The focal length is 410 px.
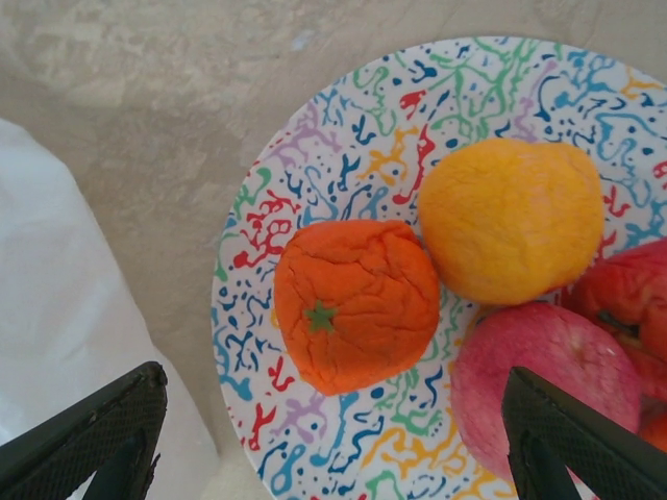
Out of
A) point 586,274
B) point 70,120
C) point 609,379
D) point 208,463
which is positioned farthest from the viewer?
point 70,120

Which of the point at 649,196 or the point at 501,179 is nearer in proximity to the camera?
the point at 501,179

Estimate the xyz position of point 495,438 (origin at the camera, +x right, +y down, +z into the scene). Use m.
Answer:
(0.052, 0.061, 0.129)

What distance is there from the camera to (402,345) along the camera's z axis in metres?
0.14

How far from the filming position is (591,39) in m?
0.21

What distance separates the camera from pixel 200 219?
205 millimetres

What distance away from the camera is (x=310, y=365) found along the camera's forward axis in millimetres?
137

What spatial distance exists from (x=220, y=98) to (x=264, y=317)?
11.8 centimetres

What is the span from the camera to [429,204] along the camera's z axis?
0.490 ft

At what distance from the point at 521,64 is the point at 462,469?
0.19 m

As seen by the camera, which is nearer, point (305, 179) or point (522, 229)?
point (522, 229)

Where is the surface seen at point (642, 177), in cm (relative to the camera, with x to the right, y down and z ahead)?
(14.4, -3.2, 18.8)

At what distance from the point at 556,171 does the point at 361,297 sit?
0.07 metres

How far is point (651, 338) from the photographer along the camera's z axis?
13.4 centimetres

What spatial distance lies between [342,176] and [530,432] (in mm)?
141

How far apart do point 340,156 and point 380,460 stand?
13.9 centimetres

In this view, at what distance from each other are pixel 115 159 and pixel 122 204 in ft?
0.08

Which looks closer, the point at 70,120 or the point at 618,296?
the point at 618,296

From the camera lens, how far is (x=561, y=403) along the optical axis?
2.87 inches

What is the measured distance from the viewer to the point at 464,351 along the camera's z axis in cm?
14.8

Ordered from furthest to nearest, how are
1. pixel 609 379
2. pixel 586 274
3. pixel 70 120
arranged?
pixel 70 120, pixel 586 274, pixel 609 379

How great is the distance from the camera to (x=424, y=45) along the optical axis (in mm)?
201

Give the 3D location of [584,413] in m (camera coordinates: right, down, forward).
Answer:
(0.043, 0.028, 0.070)
